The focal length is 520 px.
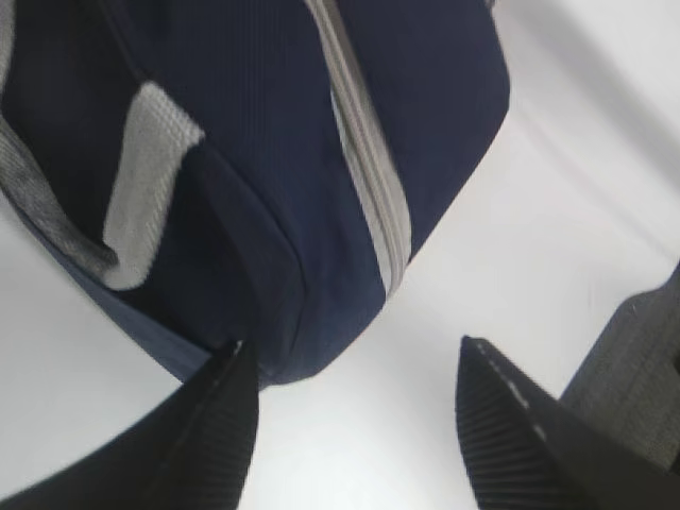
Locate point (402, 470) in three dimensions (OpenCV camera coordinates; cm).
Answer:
(4.2, 15.6, 35.4)

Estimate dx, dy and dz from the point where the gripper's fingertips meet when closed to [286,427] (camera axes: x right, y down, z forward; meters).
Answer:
(-0.037, 0.087, 0.217)

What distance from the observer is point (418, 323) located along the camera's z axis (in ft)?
1.254

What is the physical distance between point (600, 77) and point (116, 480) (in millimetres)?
537

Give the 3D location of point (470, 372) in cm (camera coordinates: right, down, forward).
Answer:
(2.6, 2.7, 10.7)

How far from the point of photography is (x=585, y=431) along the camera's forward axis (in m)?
0.080

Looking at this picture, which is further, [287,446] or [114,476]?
[287,446]

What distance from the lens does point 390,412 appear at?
1.183 ft

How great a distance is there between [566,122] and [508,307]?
18.2cm

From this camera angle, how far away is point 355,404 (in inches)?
13.95

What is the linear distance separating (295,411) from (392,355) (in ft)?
0.256

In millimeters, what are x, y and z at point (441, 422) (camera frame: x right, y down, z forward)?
(71, 130, 370)

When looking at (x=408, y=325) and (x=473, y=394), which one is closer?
(x=473, y=394)

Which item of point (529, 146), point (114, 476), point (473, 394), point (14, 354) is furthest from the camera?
point (529, 146)

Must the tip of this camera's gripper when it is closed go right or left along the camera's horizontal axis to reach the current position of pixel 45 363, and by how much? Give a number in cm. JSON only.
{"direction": "left", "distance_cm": 17.2}

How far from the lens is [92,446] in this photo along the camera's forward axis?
301 mm

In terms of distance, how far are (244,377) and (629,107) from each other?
0.510 meters

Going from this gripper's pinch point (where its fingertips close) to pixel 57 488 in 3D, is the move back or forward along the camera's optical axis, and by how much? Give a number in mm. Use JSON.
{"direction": "back", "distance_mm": 55}

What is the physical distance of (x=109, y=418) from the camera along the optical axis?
0.307m

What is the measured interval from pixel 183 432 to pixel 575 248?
0.425 metres

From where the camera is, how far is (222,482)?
0.092m

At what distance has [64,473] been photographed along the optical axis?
6.7 cm

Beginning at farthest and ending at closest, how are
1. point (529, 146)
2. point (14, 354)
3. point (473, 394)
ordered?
point (529, 146)
point (14, 354)
point (473, 394)

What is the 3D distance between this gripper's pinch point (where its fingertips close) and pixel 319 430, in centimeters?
24.1

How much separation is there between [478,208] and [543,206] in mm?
62

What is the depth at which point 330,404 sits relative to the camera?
0.349 metres

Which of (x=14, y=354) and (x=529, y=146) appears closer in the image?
(x=14, y=354)
